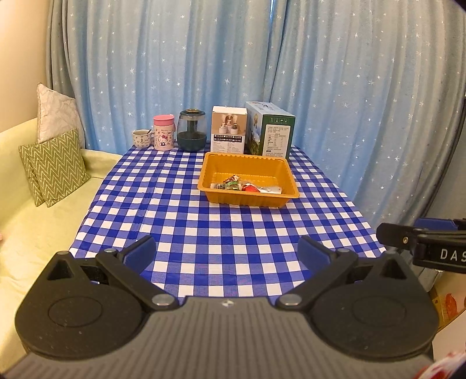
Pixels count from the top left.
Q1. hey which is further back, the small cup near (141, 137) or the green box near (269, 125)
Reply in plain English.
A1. Seen from the camera, of the small cup near (141, 137) and the green box near (269, 125) the further one is the small cup.

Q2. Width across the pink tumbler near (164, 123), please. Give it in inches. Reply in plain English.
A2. The pink tumbler near (164, 123) has a width of 3.3 inches.

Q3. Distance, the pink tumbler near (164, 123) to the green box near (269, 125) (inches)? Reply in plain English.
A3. The distance separating the pink tumbler near (164, 123) and the green box near (269, 125) is roughly 16.5 inches.

